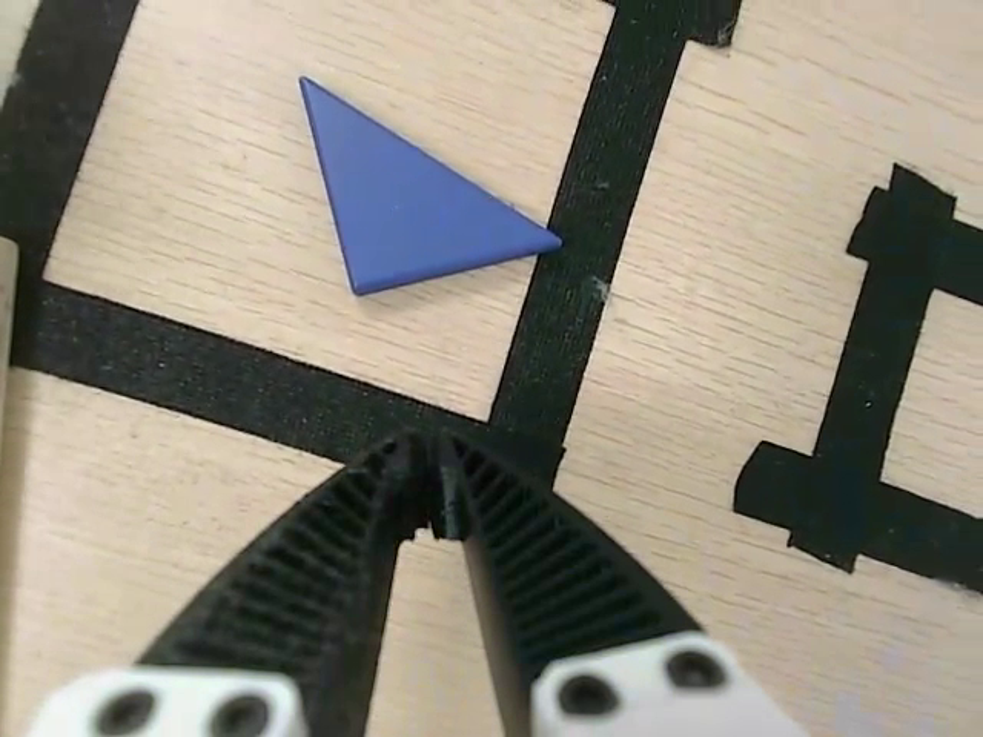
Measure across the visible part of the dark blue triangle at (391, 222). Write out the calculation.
True size ~ 3.4 cm
Endpoints: (350, 288), (433, 157)
Size in pixels = sqrt((433 - 350)**2 + (288 - 157)**2) = 155 px
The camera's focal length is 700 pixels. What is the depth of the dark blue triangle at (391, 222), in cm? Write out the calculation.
Depth = focal length * true size / size in pixels = 700 * 3.4 / 155 = 15.4 cm
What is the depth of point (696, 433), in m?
0.167
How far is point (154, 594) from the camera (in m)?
0.150
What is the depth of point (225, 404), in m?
0.153
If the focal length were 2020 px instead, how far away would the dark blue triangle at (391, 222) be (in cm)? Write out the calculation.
Depth = focal length * true size / size in pixels = 2020 * 3.4 / 155 = 44.3 cm
